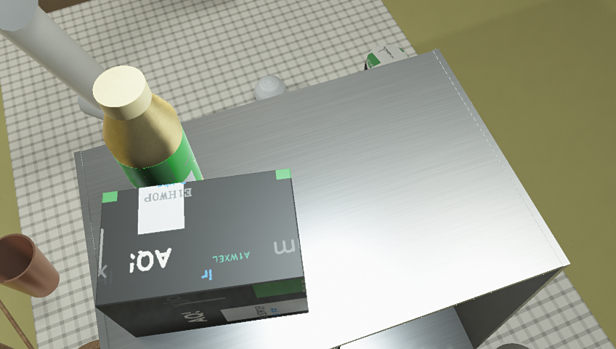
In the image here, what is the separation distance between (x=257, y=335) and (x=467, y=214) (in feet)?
0.58

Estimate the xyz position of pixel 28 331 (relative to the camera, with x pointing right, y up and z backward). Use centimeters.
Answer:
(-94.5, -53.0, -182.1)

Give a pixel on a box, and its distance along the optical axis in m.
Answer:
(200, 254), 0.314 m

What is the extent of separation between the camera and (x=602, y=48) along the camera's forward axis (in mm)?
2351

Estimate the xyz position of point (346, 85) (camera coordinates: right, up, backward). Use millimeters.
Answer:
(33, 77, -467)

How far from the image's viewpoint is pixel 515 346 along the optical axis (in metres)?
0.81

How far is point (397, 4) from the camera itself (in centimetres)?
252.5

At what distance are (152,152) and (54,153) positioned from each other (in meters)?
0.88

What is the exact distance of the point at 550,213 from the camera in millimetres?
1971

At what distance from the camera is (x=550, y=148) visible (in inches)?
82.98

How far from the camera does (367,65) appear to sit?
101.6 centimetres

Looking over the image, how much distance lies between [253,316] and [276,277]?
0.07 meters

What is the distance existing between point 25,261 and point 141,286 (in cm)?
62.5

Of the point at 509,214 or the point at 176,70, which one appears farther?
the point at 176,70

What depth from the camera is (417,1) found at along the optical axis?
8.301 feet

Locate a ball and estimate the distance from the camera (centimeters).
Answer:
[269, 87], 108.5 centimeters

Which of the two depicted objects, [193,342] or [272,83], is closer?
[193,342]

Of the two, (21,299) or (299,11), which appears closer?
(299,11)

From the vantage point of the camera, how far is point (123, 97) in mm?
304
